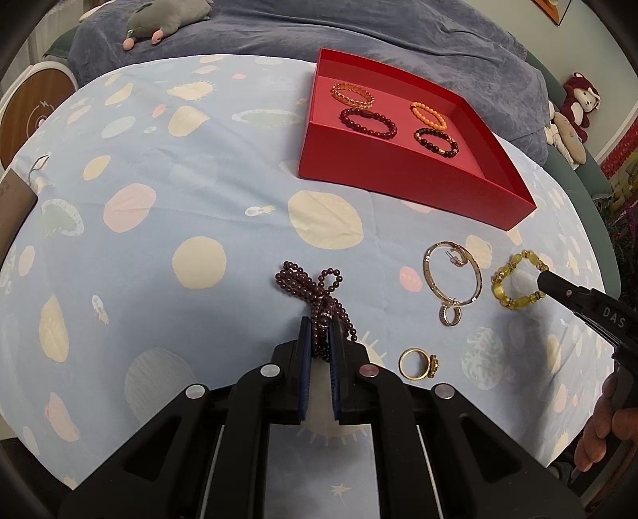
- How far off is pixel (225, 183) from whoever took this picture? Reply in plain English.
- Pixel (225, 183) has a depth from the camera of 16.3 centimetres.
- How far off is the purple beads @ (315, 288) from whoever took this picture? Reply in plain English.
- The purple beads @ (315, 288) has a depth from the camera of 13.9 centimetres.
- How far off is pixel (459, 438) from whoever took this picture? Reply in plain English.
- Pixel (459, 438) has a depth from the camera of 4.5 centimetres.
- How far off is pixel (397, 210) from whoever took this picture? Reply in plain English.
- Pixel (397, 210) has a depth from the camera of 18.7 centimetres.
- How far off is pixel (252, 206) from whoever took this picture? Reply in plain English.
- Pixel (252, 206) has a depth from the camera of 15.9 centimetres.
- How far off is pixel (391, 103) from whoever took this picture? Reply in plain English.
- Pixel (391, 103) has a depth from the camera of 29.0 centimetres.
